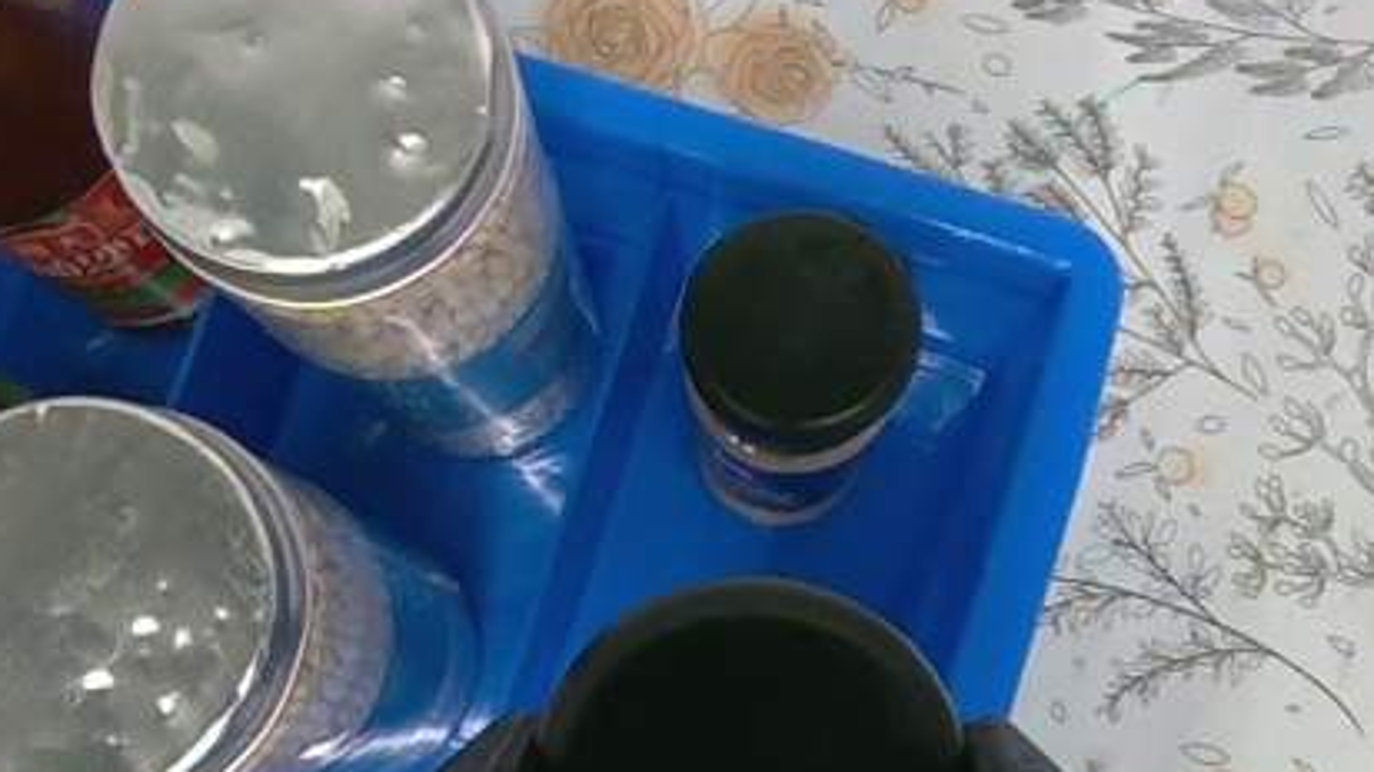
Prompt: Would you mind estimating how wide the black cap located at 796,301 is?
Response: Approximately 1.6 inches

Prompt: Between the silver-lidded jar located at 314,124 and the black cap located at 796,301, which is nearer the lens?
Response: The silver-lidded jar

Prompt: The silver-lidded jar located at 314,124 is how far from the black cap located at 796,301?
Response: Approximately 3.3 inches

